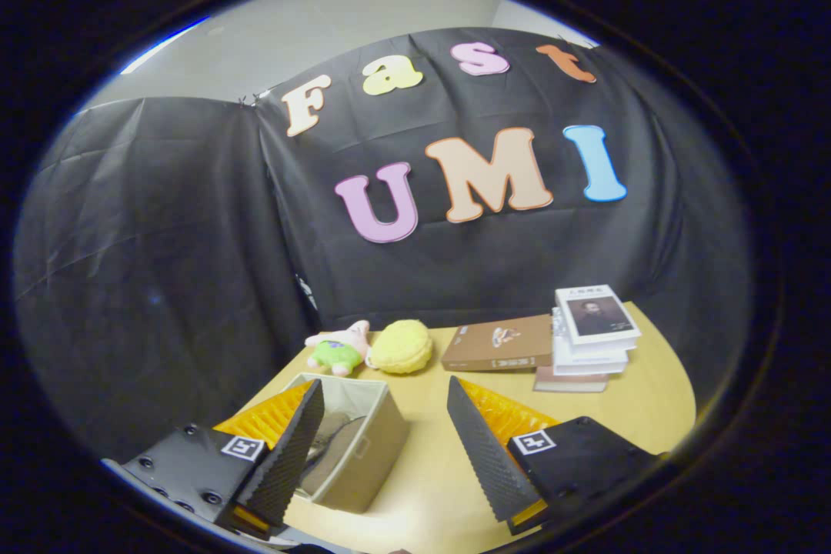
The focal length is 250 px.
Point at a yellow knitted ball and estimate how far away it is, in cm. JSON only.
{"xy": [403, 343], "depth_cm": 61.0}
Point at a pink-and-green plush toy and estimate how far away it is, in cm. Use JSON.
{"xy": [342, 348], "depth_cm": 66.4}
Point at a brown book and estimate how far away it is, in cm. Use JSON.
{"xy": [502, 345], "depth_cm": 54.2}
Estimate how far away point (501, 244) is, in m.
0.771
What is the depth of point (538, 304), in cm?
79.2
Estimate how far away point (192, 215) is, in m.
0.633
